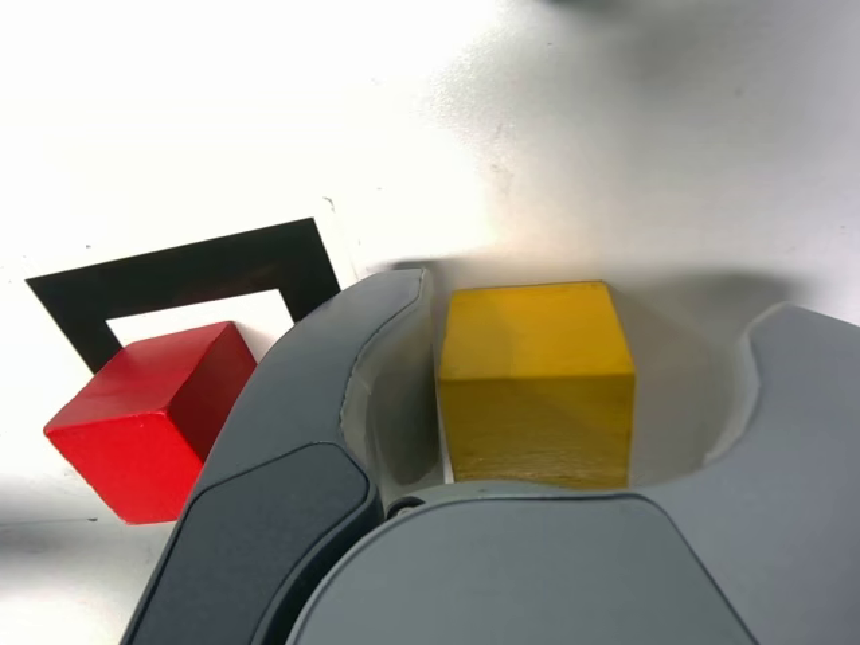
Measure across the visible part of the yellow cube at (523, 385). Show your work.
True size ≈ 3.8 cm
Edge pixels: (441, 385), (634, 385)
Size in pixels = 634 − 441 = 193 px
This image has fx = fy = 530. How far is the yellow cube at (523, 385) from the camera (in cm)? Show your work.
Distance from the camera = focal length × true size ÷ size in pixels = 530 × 3.8 ÷ 193 = 10.4 cm
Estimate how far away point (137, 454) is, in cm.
13.4
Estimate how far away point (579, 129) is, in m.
0.117
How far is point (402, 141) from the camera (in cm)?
12.3
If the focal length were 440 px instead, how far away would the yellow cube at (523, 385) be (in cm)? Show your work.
Distance from the camera = focal length × true size ÷ size in pixels = 440 × 3.8 ÷ 193 = 8.7 cm
